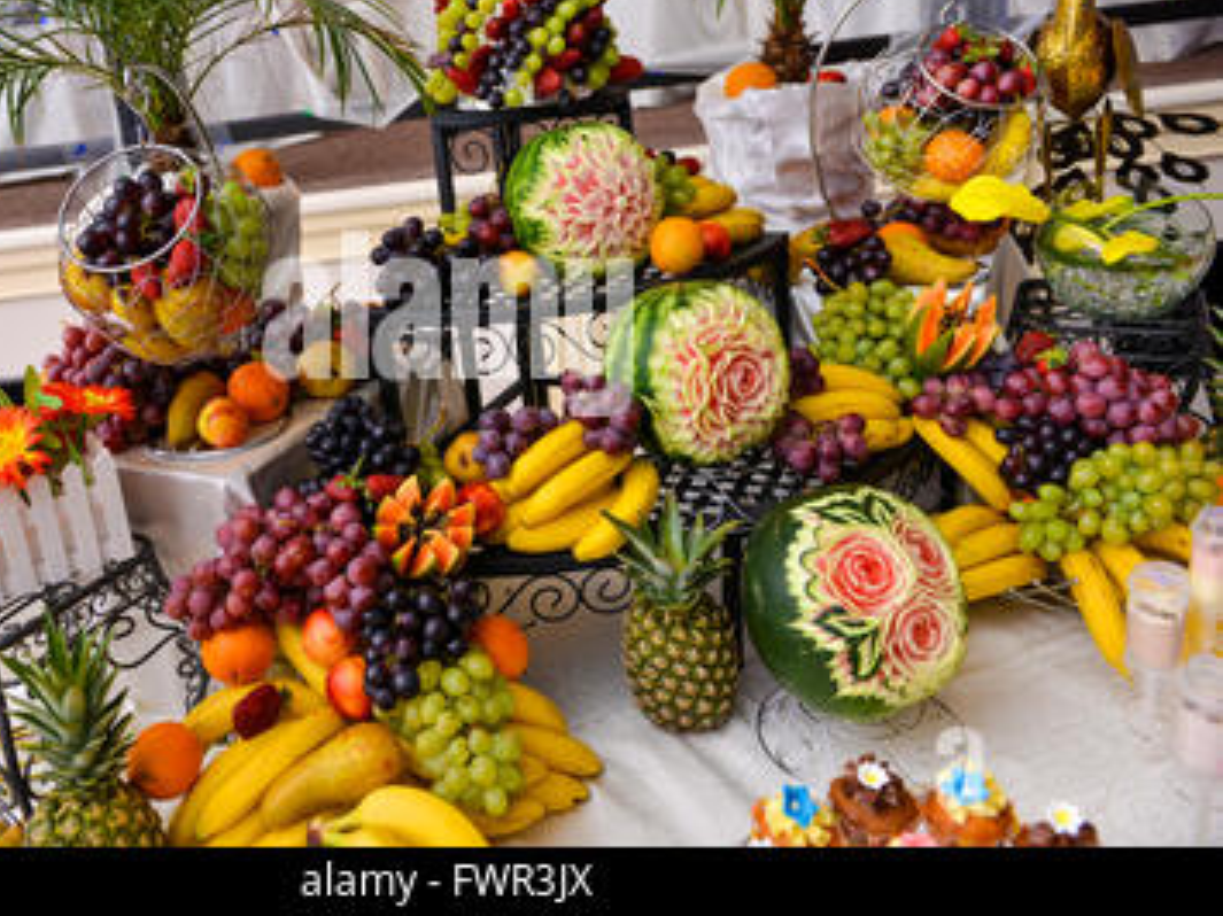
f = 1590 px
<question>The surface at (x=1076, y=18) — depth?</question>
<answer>92.8 inches.</answer>
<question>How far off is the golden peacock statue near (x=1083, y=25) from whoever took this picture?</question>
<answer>92.8 inches.</answer>
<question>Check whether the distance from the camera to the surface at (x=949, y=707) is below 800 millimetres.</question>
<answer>No.</answer>
